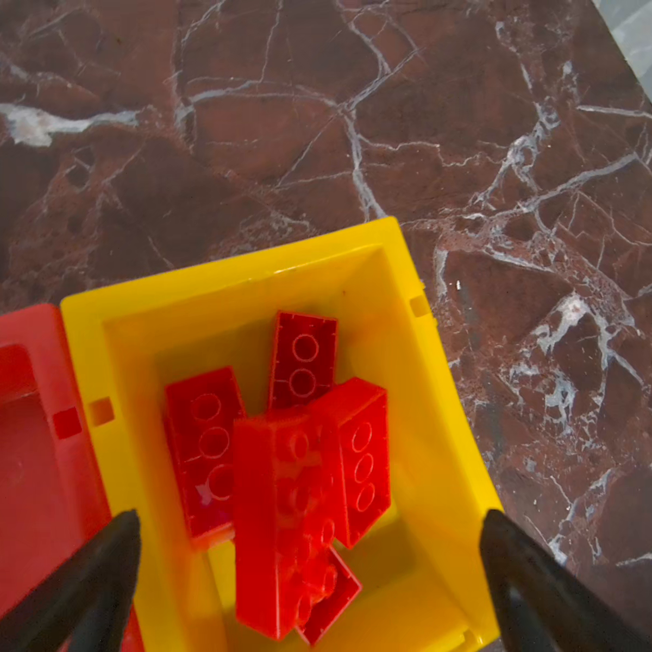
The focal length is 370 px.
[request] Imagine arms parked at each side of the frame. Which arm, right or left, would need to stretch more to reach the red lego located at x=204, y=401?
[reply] Right
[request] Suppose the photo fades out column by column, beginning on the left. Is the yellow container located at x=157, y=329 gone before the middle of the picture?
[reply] Yes
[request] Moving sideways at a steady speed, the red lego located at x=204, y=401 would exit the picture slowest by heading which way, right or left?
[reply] Right
